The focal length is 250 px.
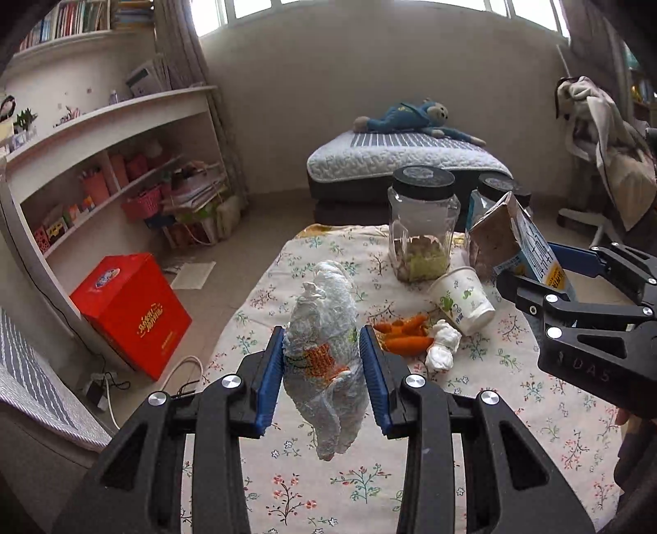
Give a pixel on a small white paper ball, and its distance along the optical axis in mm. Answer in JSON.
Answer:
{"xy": [443, 348], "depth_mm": 256}

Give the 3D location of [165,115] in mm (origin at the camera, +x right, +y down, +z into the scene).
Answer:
(-609, -603, 697)

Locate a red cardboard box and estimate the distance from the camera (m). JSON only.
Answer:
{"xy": [132, 312], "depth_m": 0.524}

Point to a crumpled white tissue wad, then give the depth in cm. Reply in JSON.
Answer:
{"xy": [325, 362], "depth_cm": 10.2}

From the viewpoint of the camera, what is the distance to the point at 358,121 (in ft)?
2.545

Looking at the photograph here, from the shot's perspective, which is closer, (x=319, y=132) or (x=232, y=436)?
(x=232, y=436)

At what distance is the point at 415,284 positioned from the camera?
1.197ft

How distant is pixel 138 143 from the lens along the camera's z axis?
82.8 cm

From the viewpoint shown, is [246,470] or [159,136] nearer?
[246,470]

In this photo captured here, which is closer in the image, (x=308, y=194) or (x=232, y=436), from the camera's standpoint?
(x=232, y=436)

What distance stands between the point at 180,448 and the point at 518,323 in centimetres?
40.3

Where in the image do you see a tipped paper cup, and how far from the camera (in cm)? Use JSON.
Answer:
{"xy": [461, 298], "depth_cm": 27.9}

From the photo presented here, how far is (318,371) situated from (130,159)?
1.270m

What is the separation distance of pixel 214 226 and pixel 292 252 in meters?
0.778

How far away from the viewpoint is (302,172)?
120.4 cm

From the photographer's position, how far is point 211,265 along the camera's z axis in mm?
1003

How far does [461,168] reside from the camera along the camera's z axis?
0.501m

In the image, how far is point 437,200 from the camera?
27.7 centimetres

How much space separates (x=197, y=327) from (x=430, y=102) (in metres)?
1.132

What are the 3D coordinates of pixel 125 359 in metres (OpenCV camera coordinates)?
(-0.563, 0.248, 0.525)

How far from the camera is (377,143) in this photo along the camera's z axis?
651mm

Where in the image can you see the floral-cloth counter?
(534, 369)
